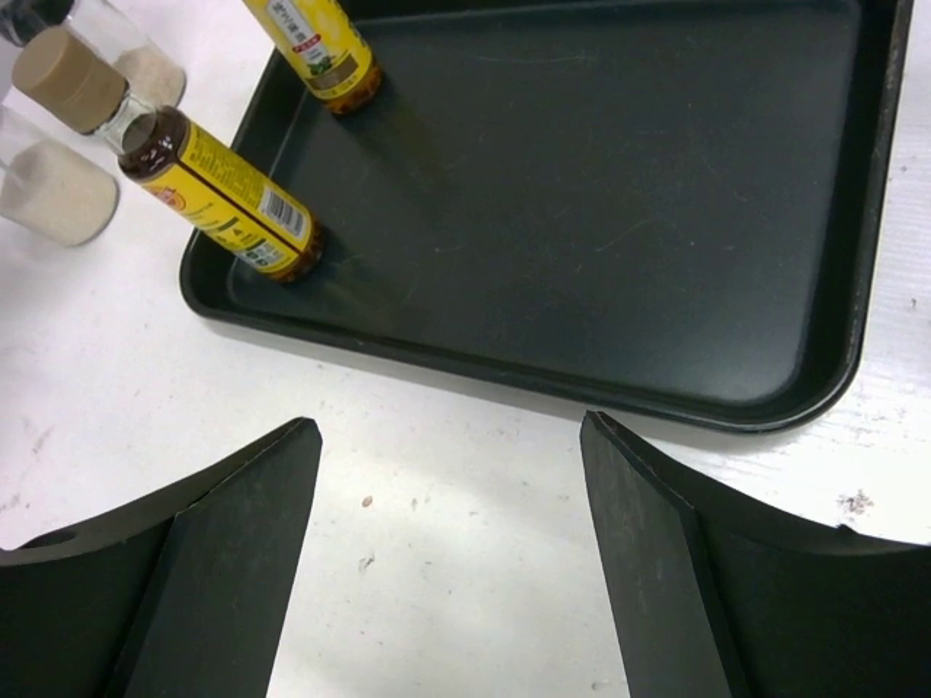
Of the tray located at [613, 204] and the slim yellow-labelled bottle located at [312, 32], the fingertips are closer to the tray.
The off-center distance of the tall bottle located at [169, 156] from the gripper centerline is 12 centimetres left.
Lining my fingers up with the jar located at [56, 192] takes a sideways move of 27 centimetres left.
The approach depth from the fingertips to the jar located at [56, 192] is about 25 centimetres.
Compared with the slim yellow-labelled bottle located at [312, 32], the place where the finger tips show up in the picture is lower.
